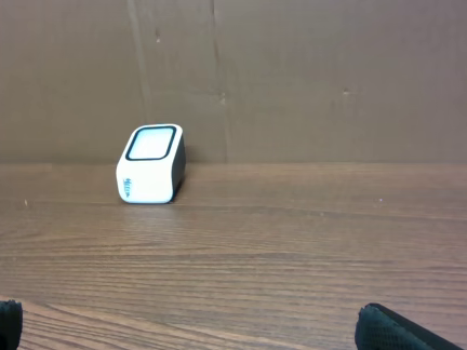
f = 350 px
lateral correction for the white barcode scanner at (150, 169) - Left.
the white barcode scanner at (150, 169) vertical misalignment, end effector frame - 4 inches down.
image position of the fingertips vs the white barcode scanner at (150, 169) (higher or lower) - Lower.
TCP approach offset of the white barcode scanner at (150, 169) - 16 inches.
